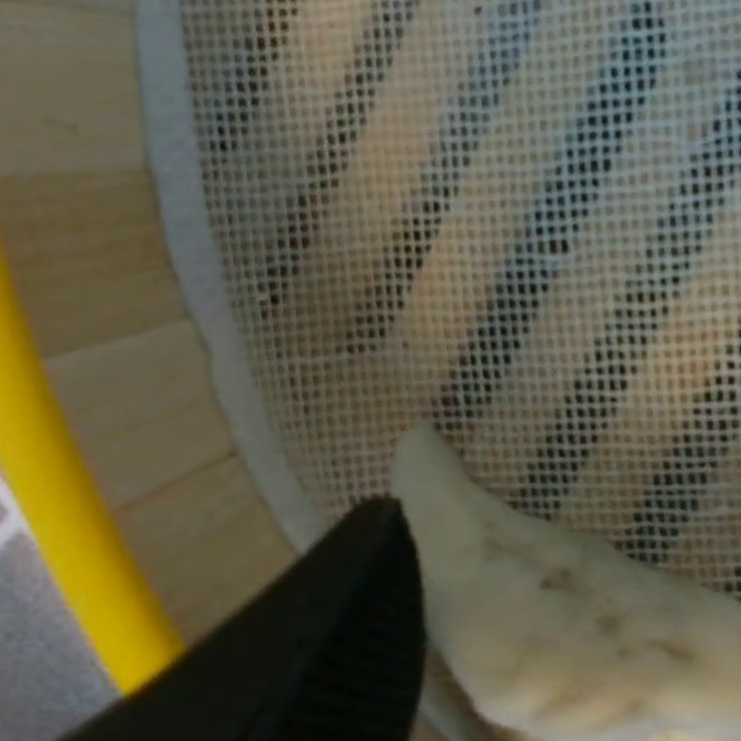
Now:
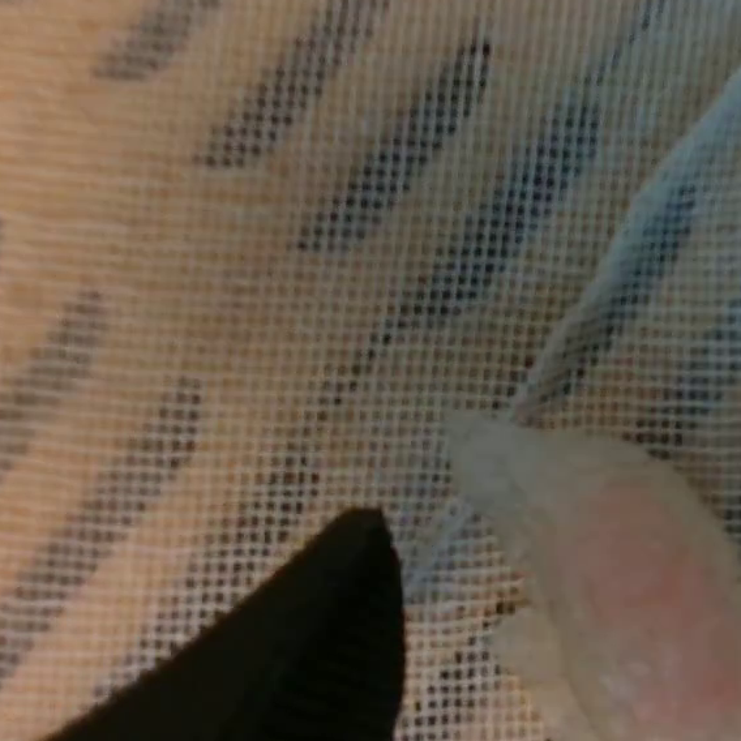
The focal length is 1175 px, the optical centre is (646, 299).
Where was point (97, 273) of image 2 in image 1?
out of view
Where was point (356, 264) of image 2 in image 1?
out of view
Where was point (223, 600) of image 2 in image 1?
out of view
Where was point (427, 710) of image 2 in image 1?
out of view
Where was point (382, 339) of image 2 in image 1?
out of view
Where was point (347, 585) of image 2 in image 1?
on the gripper
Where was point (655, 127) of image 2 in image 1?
out of view
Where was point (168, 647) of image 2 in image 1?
out of view
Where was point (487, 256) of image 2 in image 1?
out of view
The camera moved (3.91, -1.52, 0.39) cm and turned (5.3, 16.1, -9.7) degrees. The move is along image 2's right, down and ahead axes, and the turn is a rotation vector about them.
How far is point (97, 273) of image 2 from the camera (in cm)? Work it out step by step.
Match in image 1: out of view, so can't triangulate
Depth ≈ 13.0 cm
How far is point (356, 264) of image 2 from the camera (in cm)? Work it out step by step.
Match in image 1: out of view, so can't triangulate
Depth ≈ 13.3 cm
